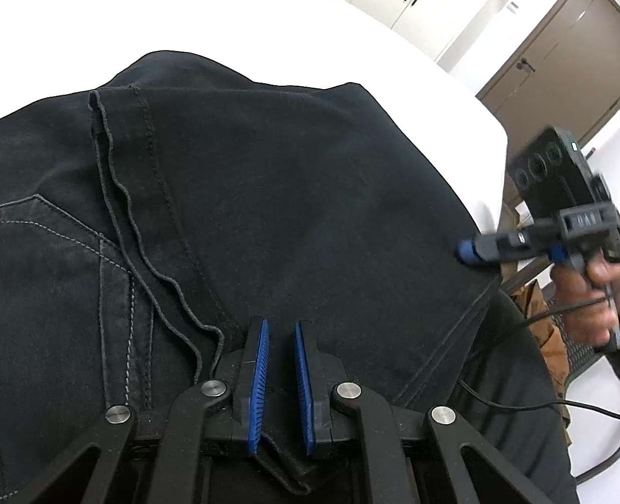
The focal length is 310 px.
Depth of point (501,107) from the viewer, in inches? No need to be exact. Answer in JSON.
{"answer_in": 76}
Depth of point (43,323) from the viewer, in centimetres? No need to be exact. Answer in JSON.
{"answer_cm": 9}
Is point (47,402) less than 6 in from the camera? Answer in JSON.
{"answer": true}
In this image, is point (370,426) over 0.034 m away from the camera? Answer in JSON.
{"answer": true}
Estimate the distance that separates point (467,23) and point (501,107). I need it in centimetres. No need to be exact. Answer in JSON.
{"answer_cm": 71}
